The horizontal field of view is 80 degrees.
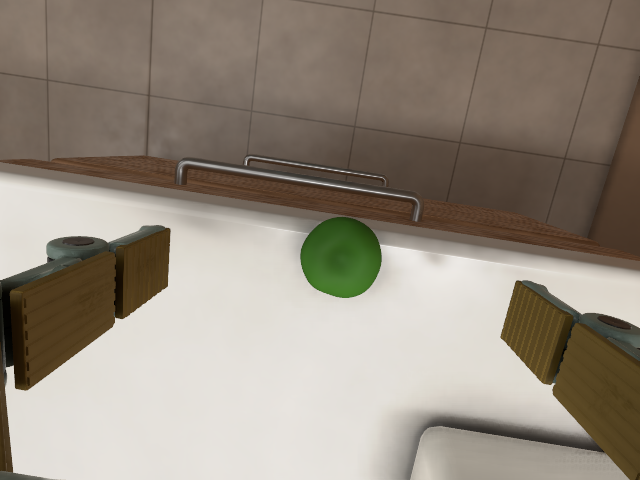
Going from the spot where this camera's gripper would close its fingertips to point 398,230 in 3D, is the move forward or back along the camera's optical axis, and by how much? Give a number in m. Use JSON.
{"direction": "forward", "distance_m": 0.085}

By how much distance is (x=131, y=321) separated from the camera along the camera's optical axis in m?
0.295

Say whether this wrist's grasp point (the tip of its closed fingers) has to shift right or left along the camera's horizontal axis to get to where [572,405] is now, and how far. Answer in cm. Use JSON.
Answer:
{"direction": "right", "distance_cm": 8.4}

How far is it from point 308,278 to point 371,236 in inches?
1.92

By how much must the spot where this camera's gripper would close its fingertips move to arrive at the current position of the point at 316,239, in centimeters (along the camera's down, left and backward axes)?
(-2.2, 1.1, -4.3)

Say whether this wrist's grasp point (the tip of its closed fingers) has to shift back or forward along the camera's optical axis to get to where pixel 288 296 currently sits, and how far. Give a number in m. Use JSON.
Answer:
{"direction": "forward", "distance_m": 0.085}

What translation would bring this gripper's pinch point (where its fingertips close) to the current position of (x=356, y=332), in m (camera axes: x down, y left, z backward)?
(0.047, -0.018, -0.089)

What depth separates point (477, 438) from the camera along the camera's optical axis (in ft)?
0.931

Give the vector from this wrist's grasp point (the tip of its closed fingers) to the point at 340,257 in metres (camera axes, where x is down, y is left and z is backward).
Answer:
(-0.011, -0.004, -0.047)

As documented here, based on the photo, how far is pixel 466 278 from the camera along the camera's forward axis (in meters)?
0.274

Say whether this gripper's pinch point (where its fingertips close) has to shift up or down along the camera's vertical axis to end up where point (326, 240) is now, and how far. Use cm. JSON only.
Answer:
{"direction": "up", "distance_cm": 2.2}

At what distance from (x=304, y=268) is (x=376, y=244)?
0.049 meters

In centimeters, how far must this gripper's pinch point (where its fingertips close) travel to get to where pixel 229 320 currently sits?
12.6

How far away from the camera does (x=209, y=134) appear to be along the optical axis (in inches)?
43.94

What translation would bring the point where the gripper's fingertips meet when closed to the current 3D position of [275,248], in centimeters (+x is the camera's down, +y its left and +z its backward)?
(-1.6, 4.1, -7.7)

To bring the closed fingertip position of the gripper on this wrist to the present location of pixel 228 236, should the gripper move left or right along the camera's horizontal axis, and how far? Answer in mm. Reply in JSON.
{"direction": "left", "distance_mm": 75}

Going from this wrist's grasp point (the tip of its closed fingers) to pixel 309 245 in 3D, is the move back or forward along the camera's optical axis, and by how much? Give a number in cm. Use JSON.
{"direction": "forward", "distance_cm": 4.4}

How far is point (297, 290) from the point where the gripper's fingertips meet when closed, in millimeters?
89

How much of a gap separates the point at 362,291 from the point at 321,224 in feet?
0.169

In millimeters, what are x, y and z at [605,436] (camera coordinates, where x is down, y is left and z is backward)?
(64, -93, -125)
